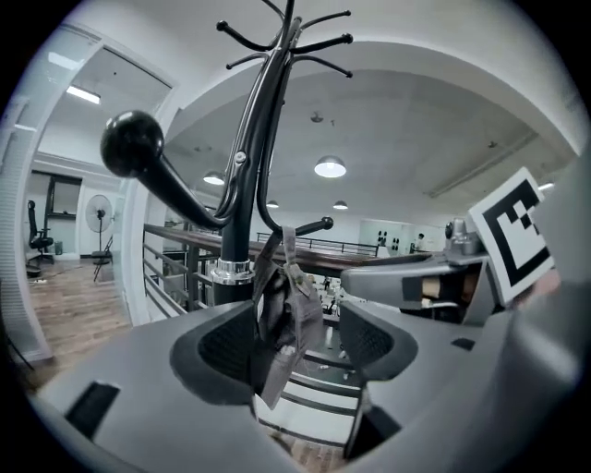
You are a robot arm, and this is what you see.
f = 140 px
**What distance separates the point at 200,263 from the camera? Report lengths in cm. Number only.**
474.0

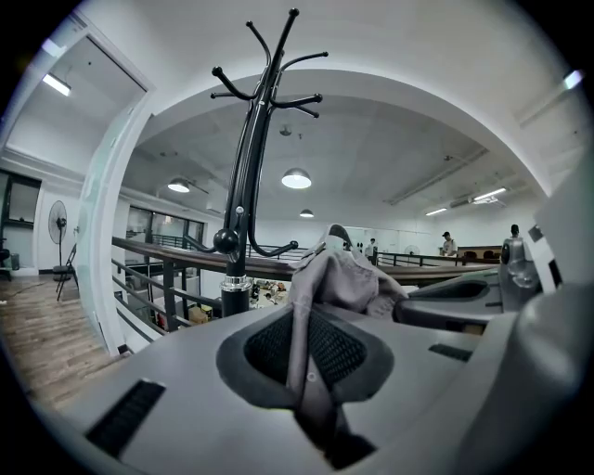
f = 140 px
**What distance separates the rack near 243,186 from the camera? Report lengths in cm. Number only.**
21.8

